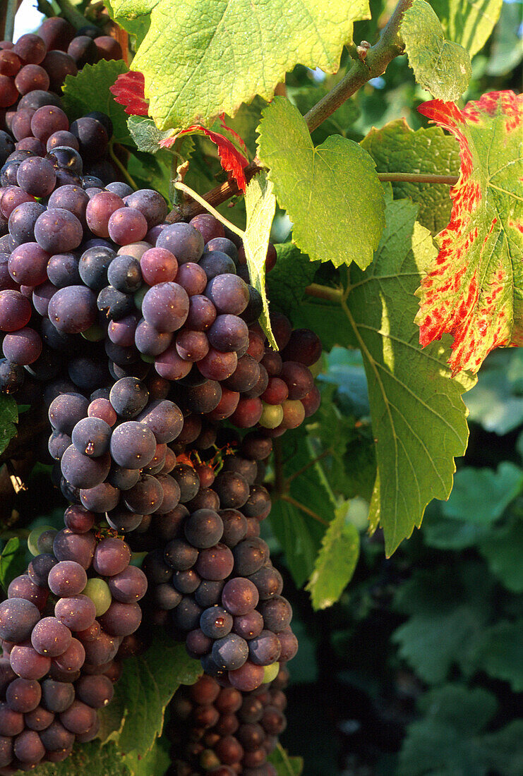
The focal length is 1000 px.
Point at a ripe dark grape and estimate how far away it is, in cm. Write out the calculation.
Pixel: (165, 307)
Endpoints: (160, 331), (171, 282)
Size in pixels = √((171 - 160)² + (331 - 282)²) = 50 px
Actual size ≈ 1.5 cm
Distance from the camera = focal length · actual size / size in pixels = 1000 · 1.5 / 50 = 30.0 cm
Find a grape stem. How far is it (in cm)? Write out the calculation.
Pixel: (209, 208)
Endpoints: (176, 181), (243, 235)
Size in pixels = √((243 - 176)² + (235 - 181)²) = 86 px
Actual size ≈ 3.0 cm
Distance from the camera = focal length · actual size / size in pixels = 1000 · 3.0 / 86 = 34.9 cm
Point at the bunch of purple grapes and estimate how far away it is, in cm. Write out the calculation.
Pixel: (219, 567)
Endpoints: (205, 441), (233, 686)
Size in pixels = √((233 - 205)² + (686 - 441)²) = 247 px
Actual size ≈ 8.8 cm
Distance from the camera = focal length · actual size / size in pixels = 1000 · 8.8 / 247 = 35.6 cm
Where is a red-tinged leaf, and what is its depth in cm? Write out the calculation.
Pixel: (478, 233)
Endpoints: (467, 369), (493, 92)
Size in pixels = √((493 - 467)² + (369 - 92)²) = 278 px
Actual size ≈ 10.0 cm
Distance from the camera = focal length · actual size / size in pixels = 1000 · 10.0 / 278 = 36.0 cm
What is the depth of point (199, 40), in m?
0.321
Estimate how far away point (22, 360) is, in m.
0.333
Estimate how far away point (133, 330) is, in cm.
31.8
